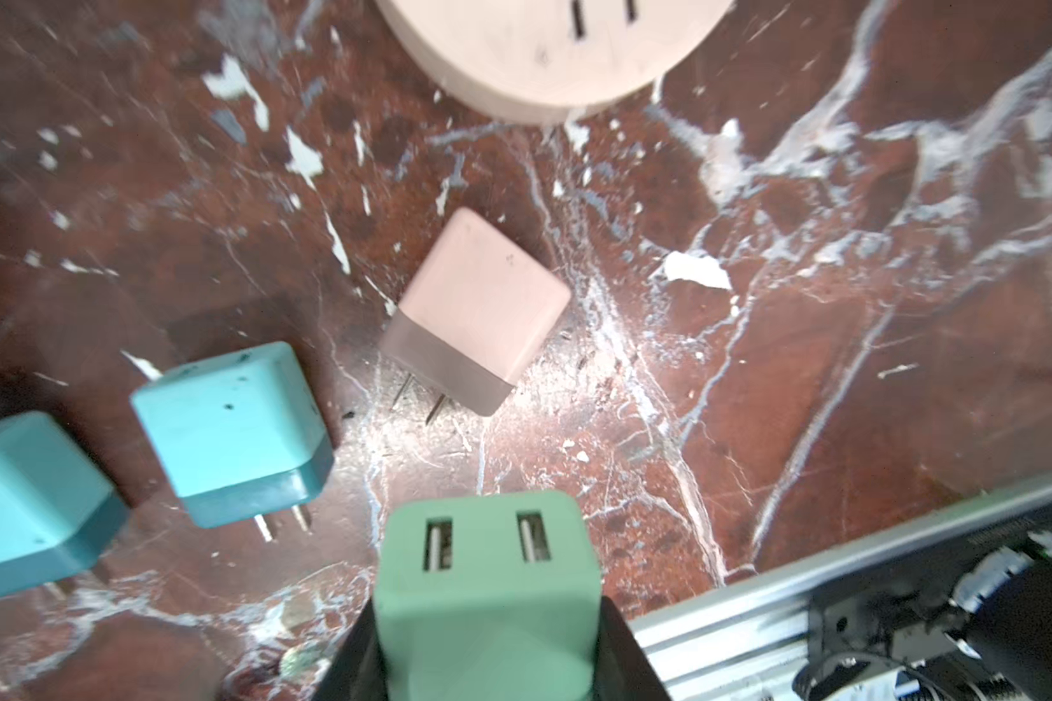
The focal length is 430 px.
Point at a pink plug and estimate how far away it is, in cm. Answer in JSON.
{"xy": [480, 316], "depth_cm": 12.2}
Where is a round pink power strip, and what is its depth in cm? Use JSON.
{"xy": [554, 52], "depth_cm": 10.0}
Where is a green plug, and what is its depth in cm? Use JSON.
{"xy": [486, 634], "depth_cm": 7.3}
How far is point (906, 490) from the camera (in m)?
0.206
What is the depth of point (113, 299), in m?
0.132
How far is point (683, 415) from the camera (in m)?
0.174
